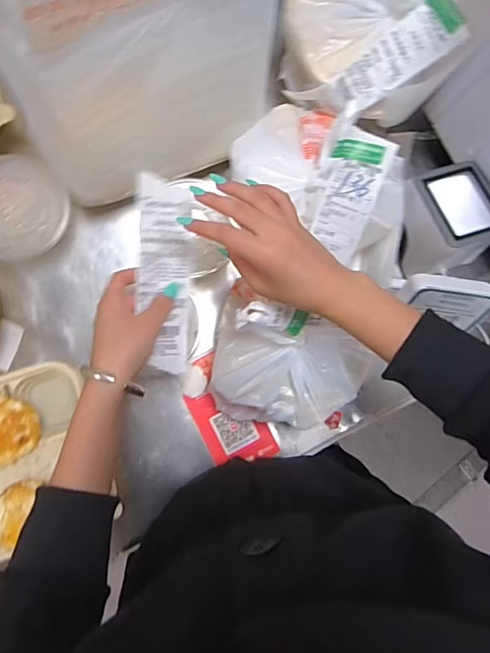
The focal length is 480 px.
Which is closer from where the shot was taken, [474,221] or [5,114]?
[5,114]

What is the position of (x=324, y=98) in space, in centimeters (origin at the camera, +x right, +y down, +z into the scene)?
(8.8, -25.4, 51.7)

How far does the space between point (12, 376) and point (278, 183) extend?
368 millimetres

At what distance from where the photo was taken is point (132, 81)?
0.410 meters

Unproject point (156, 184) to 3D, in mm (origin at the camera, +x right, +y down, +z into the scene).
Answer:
(-84, -135, 445)

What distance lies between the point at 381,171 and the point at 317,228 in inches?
3.54

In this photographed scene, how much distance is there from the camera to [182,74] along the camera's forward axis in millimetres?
428

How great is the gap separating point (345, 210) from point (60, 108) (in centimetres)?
29.7

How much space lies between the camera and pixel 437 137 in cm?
59.9

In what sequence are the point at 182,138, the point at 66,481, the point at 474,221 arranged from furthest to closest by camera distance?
the point at 474,221 > the point at 182,138 > the point at 66,481

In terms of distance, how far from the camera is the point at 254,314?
454mm

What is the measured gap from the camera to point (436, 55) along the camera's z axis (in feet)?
1.611

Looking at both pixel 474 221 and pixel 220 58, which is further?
pixel 474 221

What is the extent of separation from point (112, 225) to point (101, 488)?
32.0 centimetres

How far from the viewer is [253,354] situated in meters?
0.518

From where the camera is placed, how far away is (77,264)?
58.0cm

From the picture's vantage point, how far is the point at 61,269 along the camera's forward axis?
22.68 inches

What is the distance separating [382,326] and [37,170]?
1.325 feet

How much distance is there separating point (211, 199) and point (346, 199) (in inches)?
6.80

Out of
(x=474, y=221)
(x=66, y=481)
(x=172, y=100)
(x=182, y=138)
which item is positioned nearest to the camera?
(x=66, y=481)

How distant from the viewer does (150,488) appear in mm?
578

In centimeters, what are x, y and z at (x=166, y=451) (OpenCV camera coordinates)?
(-9.5, 15.0, 58.3)
